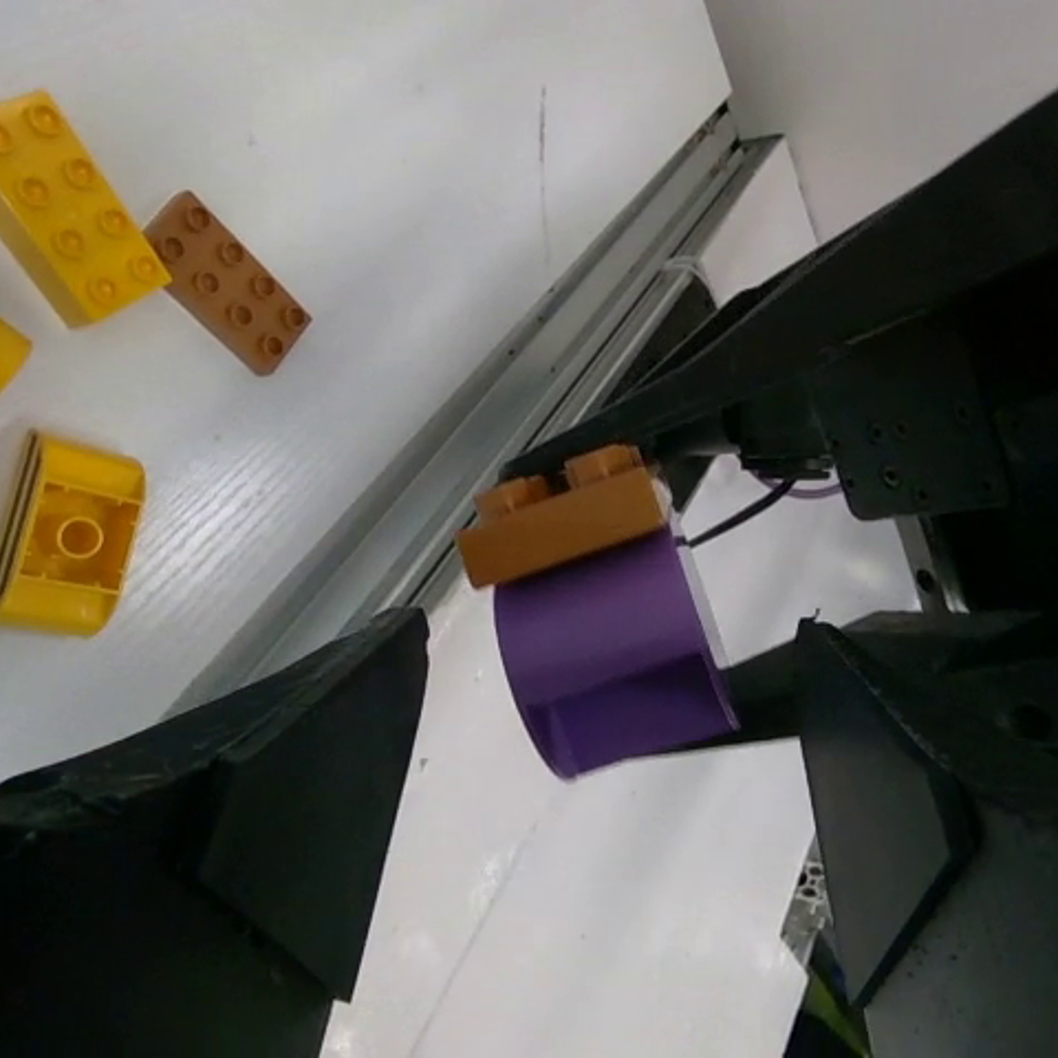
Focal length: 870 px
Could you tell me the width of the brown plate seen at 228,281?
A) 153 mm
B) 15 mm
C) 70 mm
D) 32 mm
D
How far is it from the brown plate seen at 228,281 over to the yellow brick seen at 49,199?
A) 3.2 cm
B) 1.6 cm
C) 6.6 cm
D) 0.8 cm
C
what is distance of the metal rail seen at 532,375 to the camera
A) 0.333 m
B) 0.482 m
B
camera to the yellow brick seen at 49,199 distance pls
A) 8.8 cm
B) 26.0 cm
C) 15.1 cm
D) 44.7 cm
B
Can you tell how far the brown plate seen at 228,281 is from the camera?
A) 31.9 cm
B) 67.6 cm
A
